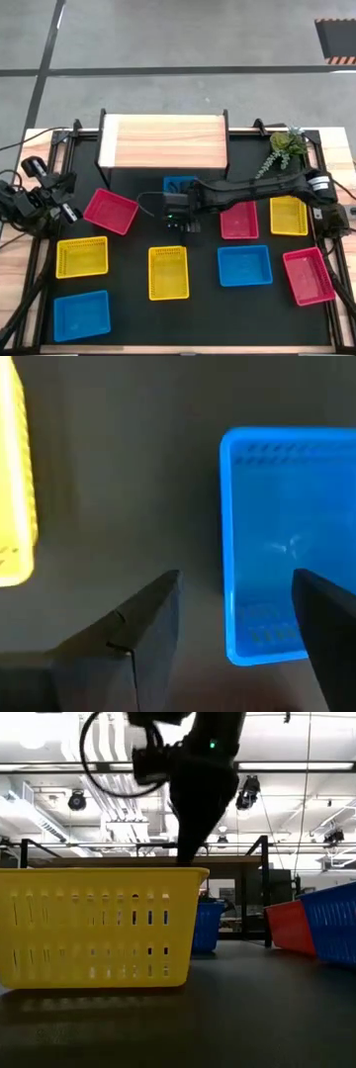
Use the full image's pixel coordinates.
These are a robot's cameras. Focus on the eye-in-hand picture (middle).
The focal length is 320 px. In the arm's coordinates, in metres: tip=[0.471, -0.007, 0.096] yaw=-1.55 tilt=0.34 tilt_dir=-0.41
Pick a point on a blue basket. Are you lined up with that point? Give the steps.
Blue basket: at (355, 539)
Going straight down, the gripper lands at: (225, 568)
Error right in the image ≈ 0.104 m
Error up in the image ≈ 0.009 m
Image right, in the arm's axes = (cos(yaw), sin(yaw)) = (cos(-1.55), sin(-1.55)) = (0.021, -1.000)
Image up, in the arm's axes = (-sin(yaw), cos(yaw)) = (1.000, 0.021)
Move = error right × image right + error up × image up = 0.104 × (0.021, -1.000) + 0.009 × (1.000, 0.021) = (0.011, -0.104) m
New position = tip + move = (0.471, -0.007) + (0.011, -0.104) = (0.482, -0.111) m
Distance to move = √(0.011² + (-0.104)²) = 0.105 m
Lined up (within 0.02 m)? 0.105 ≥ 0.02, so no
